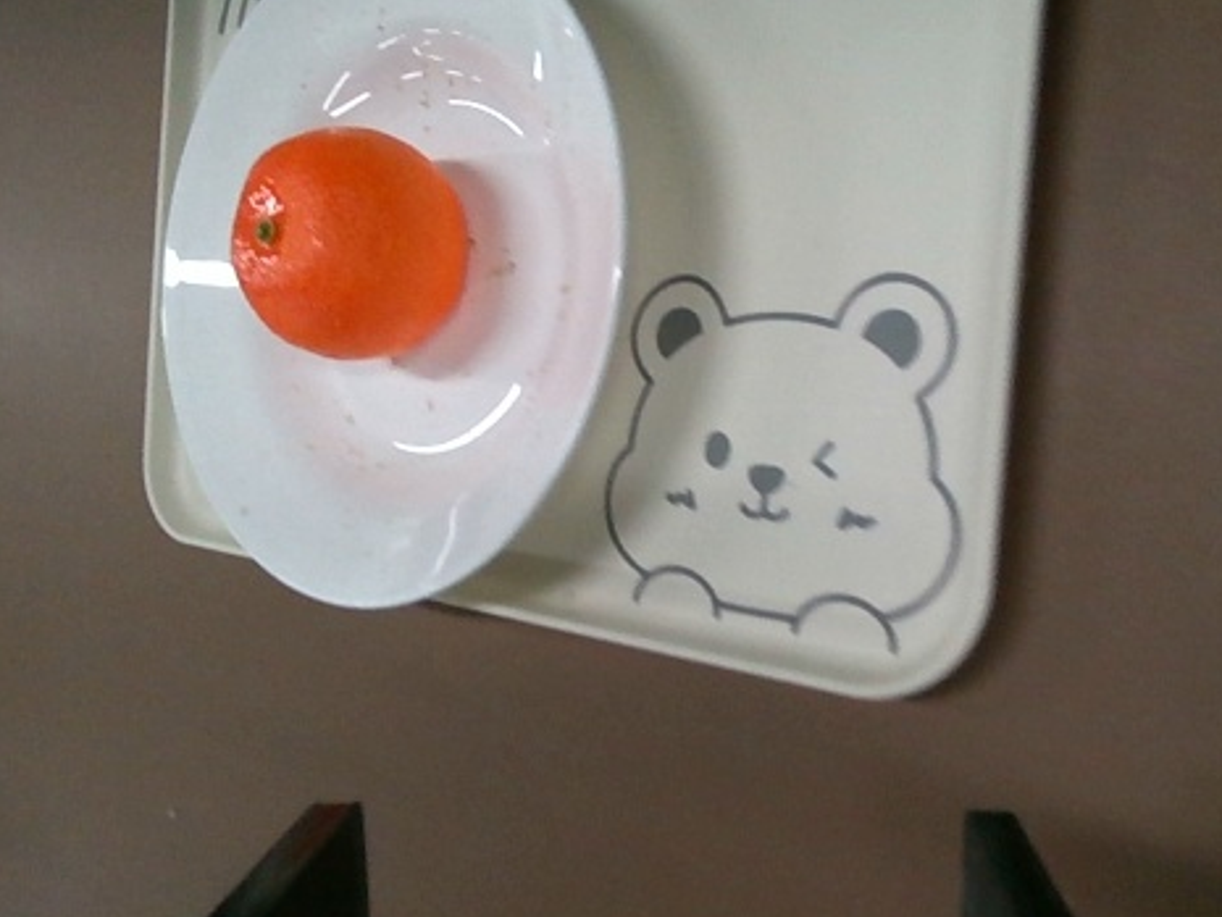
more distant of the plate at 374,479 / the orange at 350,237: The plate
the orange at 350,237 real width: 71 mm
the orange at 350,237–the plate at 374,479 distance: 105 mm
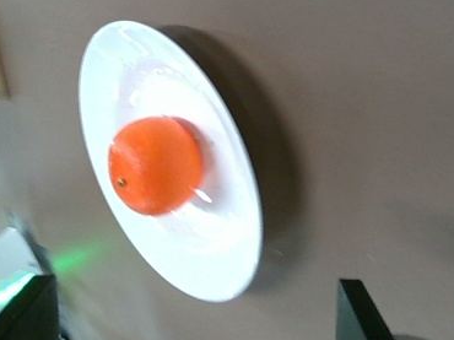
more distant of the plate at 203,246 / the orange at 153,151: The plate
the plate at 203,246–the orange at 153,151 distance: 100 mm
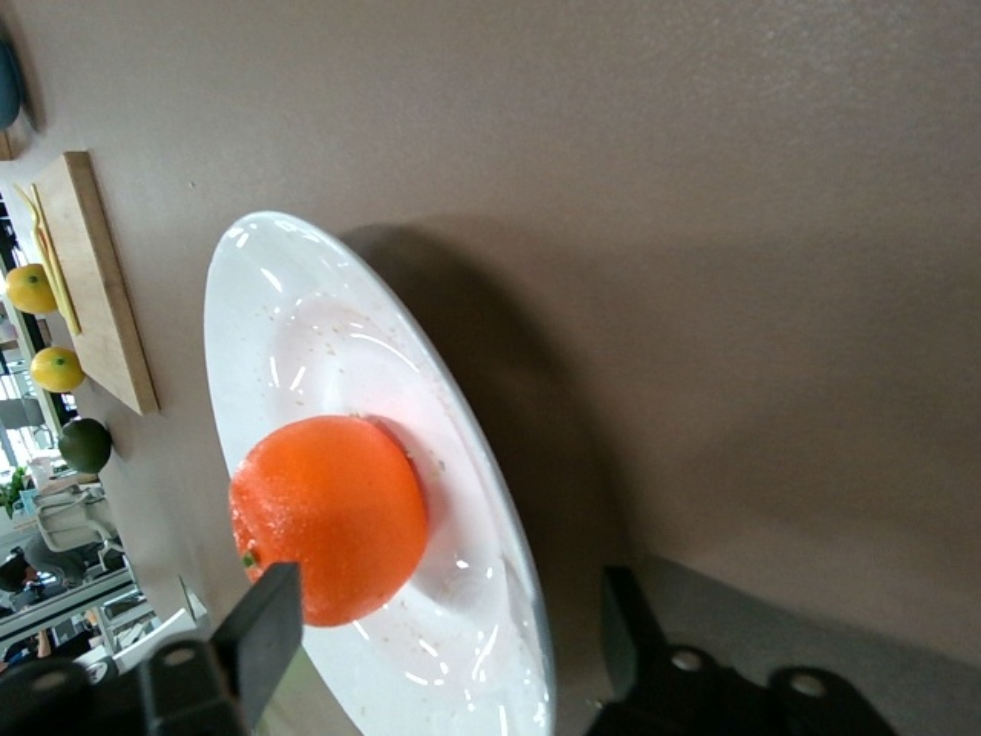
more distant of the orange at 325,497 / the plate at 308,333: The plate
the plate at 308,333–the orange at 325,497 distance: 70 mm
